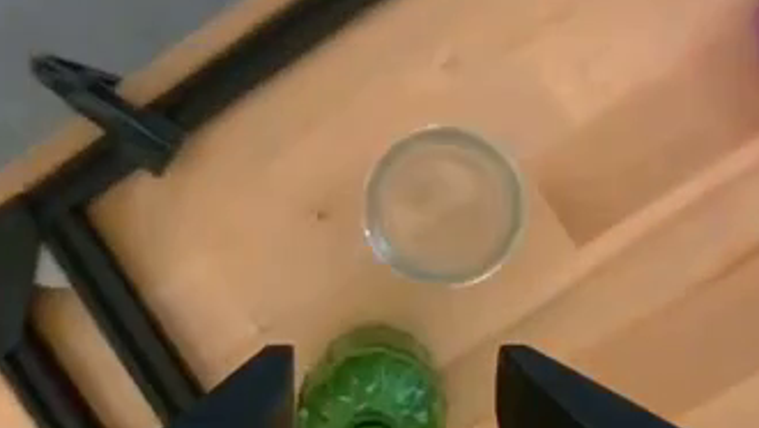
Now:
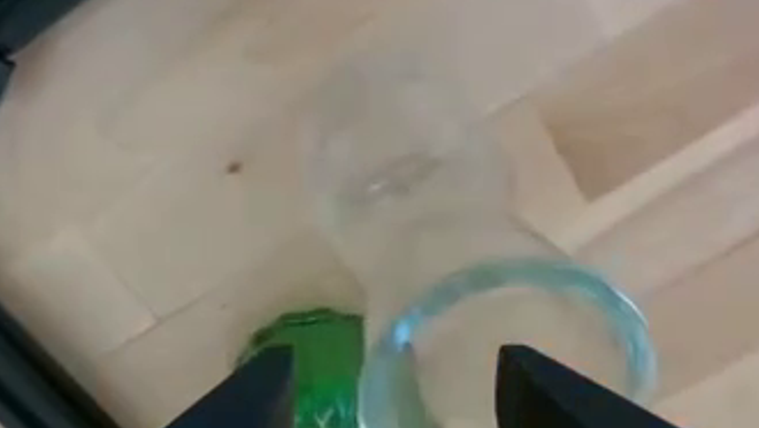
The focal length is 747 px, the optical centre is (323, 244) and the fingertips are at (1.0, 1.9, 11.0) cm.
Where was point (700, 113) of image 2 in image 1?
[654, 180]
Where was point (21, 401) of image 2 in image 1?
[159, 379]
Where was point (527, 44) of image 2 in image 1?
[520, 132]
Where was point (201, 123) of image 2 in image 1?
[300, 183]
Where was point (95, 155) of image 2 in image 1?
[230, 202]
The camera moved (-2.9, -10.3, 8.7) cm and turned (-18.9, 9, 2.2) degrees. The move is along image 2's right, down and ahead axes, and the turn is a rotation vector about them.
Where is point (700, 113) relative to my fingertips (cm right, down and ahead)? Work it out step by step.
Same point in image 1: (654, 180)
Lens distortion: small
With the camera's turn undone = (654, 180) rotated by (18.9, -9, -2.2) degrees = (536, -86)
Shift in y = -86 - 113 = -199 px
Pixels from centre = -86 - 244 = -330 px
Depth = (focal length * move down - pixels from centre * move ahead) / shift = (747 * (-10.3) - (-330) * 8.7) / (-199) = (-7694.1 - (-2871)) / (-199) = -4823.1 / (-199) = 24.2 cm
Right of the camera = (x - centre x) * depth / focal length = (700 - 323) * 24.2 / 747 = 12.2 cm
Down from the camera = (y - centre y) * depth / focal length = (113 - 244) * 24.2 / 747 = -4.2 cm
Offset = (right, down, depth) - fingertips = (12.2, -4.2, 24.2) - (1.0, 1.9, 11.0) = (11.2, -6.1, 13.2) cm
Would closing now pinch that exact spot? no
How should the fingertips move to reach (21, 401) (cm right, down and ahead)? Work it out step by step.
Same point in image 1: (159, 379)
Lens distortion: small
With the camera's turn undone = (159, 379) rotated by (18.9, -9, -2.2) degrees = (32, 139)
Shift in y = 139 - 401 = -262 px
Pixels from centre = 139 - 244 = -105 px
Depth = (focal length * move down - pixels from centre * move ahead) / shift = (747 * (-10.3) - (-105) * 8.7) / (-262) = (-7694.1 - (-913.5)) / (-262) = -6780.6 / (-262) = 25.9 cm
Right of the camera = (x - centre x) * depth / focal length = (21 - 323) * 25.9 / 747 = -10.5 cm
Down from the camera = (y - centre y) * depth / focal length = (401 - 244) * 25.9 / 747 = 5.4 cm
Offset = (right, down, depth) - fingertips = (-10.5, 5.4, 25.9) - (1.0, 1.9, 11.0) = (-11.5, 3.5, 14.9) cm
Would closing now pinch that exact spot? no
